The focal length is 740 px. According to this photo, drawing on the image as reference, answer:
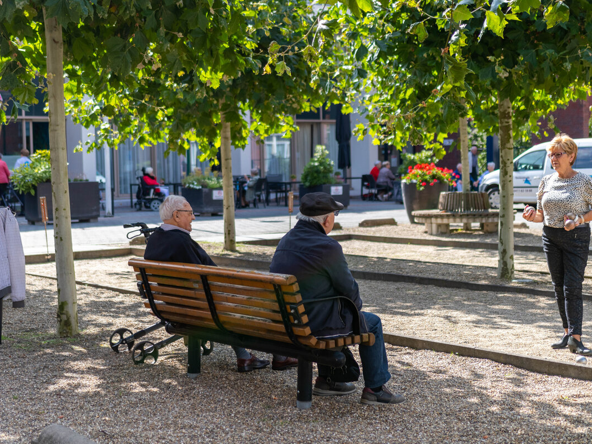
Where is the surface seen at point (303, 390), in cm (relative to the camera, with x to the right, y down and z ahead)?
(5, 101, 443)

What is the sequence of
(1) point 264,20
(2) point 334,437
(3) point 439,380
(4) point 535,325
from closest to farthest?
1. (2) point 334,437
2. (3) point 439,380
3. (4) point 535,325
4. (1) point 264,20

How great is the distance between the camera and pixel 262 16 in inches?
371

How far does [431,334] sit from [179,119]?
5740 mm

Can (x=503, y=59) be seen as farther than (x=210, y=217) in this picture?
No

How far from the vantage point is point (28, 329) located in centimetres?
672

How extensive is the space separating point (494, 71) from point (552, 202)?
1.99 m

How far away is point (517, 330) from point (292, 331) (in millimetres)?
2946

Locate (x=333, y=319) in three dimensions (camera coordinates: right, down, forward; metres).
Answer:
(0.22, 0.57, 4.32)

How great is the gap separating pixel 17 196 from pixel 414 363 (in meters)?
15.9

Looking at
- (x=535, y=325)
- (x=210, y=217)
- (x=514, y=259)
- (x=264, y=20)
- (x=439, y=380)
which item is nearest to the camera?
(x=439, y=380)

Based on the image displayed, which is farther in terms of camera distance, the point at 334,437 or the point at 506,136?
the point at 506,136

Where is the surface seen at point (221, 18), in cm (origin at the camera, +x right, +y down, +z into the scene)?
(-58, -157, 568)

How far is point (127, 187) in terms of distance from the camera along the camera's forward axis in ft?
88.3

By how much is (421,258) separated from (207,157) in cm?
431

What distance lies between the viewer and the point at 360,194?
1223 inches

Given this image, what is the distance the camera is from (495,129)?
10.3 m

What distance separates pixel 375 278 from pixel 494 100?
120 inches

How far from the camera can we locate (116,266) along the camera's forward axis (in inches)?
439

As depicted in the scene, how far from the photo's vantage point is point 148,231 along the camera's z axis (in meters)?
6.08

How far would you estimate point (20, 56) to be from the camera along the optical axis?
6.12m

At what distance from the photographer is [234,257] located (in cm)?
1123

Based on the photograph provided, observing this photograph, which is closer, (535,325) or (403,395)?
(403,395)
